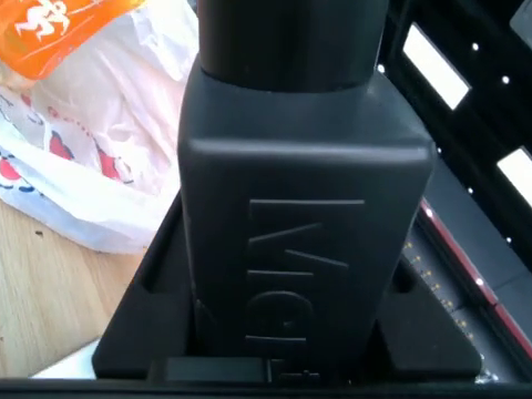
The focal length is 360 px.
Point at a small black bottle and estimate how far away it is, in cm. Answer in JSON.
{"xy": [308, 149], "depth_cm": 4.9}
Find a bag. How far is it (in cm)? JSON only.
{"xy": [99, 200], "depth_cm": 23.5}
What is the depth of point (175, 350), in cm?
6.7
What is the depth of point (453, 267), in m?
2.103
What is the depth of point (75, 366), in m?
0.136
